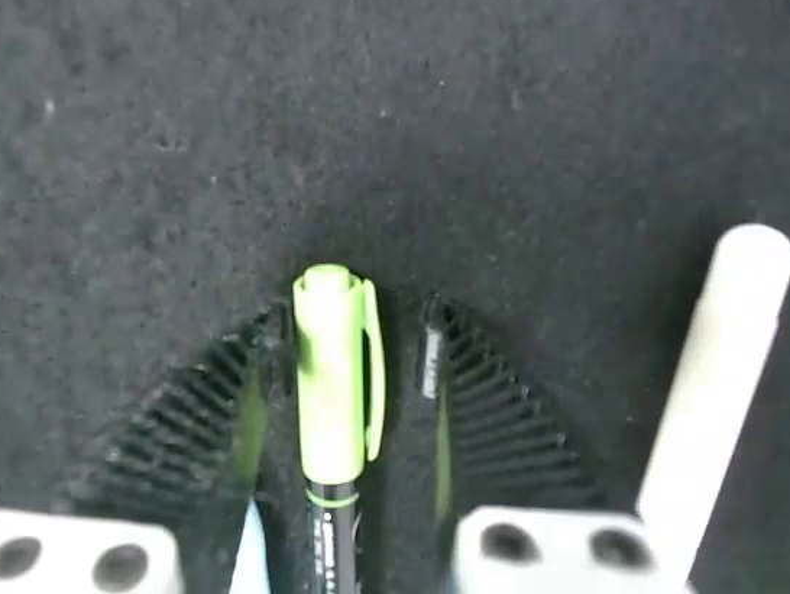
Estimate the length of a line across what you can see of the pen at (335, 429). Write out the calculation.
True size ≈ 1.6 cm
Edges: (300, 431), (383, 427)
Apparent size = sqrt((383 - 300)^2 + (431 - 427)^2) = 83 px
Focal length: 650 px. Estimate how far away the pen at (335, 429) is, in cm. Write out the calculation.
Depth = focal length * true size / apparent size = 650 * 1.6 / 83 = 12.5 cm
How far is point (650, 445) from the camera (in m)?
0.128
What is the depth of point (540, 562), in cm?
7.4
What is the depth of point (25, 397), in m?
0.126
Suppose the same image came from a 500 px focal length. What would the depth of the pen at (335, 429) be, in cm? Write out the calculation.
Depth = focal length * true size / apparent size = 500 * 1.6 / 83 = 9.6 cm
